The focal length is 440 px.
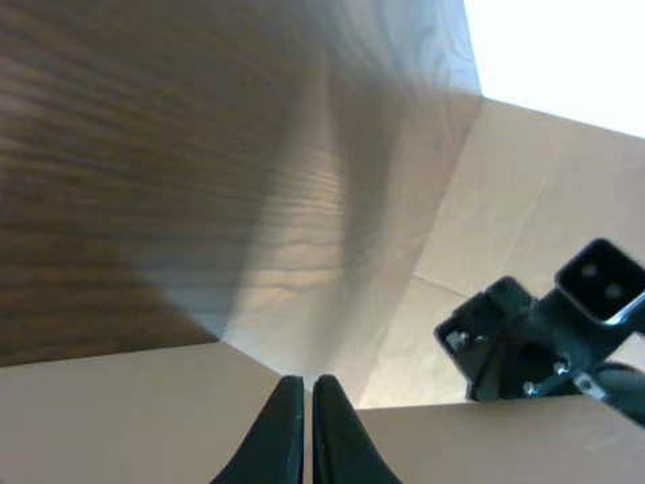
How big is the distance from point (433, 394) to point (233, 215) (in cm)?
84.2

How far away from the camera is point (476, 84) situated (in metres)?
0.787

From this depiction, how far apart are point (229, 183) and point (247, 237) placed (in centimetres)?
5.1

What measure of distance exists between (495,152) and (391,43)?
2.045 ft

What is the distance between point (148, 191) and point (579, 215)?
0.876 metres

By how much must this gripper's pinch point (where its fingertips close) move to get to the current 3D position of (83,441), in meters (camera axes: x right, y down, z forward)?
(-0.070, 0.029, 0.038)

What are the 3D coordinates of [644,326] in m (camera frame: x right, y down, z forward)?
(0.193, 0.051, 0.267)

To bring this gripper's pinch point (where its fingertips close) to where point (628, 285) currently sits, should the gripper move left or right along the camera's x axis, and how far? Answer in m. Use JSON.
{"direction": "right", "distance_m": 0.187}

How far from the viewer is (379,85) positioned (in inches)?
14.87

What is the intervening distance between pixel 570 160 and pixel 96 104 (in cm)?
90.7

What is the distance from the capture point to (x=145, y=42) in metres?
0.159

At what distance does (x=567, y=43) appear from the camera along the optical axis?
0.563 metres

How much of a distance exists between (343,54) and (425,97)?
250 mm

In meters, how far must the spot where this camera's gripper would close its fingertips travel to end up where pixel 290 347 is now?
0.364

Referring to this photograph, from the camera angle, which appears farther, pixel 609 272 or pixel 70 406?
pixel 609 272

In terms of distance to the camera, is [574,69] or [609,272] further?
[574,69]

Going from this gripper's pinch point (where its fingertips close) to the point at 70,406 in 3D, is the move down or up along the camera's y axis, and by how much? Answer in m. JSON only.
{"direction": "down", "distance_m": 0.024}

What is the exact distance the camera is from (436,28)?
455 mm

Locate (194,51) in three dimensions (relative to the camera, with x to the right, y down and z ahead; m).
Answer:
(-0.054, -0.080, 0.181)

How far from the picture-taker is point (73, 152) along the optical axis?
15.0cm

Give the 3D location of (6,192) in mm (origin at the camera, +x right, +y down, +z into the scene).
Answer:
(-101, -16, 134)

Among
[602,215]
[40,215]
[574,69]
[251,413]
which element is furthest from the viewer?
[602,215]

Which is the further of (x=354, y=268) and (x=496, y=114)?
(x=496, y=114)

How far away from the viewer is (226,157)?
0.751 feet

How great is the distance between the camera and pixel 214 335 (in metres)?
0.293

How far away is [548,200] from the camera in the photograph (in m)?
0.873

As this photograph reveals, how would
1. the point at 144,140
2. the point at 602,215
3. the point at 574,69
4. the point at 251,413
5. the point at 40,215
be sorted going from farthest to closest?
the point at 602,215 → the point at 574,69 → the point at 251,413 → the point at 144,140 → the point at 40,215
